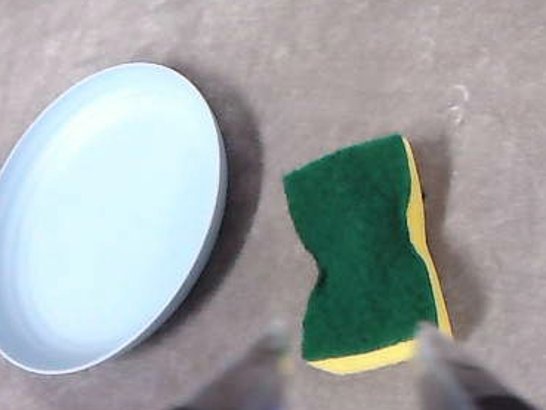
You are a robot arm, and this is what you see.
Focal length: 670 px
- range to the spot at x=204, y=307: 0.39 meters
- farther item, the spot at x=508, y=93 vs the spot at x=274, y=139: the spot at x=274, y=139
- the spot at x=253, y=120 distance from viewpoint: 0.41 meters
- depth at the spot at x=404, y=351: 0.29 meters
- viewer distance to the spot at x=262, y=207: 0.39 meters
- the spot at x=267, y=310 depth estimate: 0.36 meters
